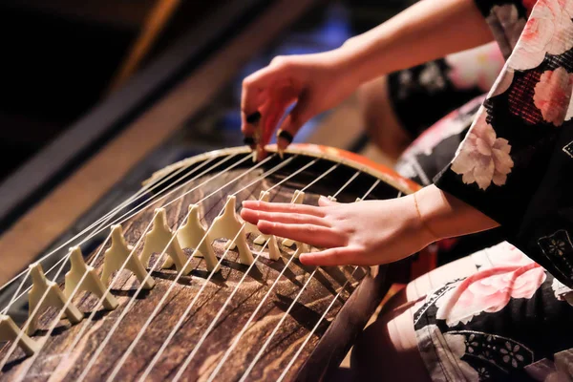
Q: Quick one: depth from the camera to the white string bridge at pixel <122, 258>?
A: around 91.4 cm
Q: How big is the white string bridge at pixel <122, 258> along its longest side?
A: around 6.7 cm
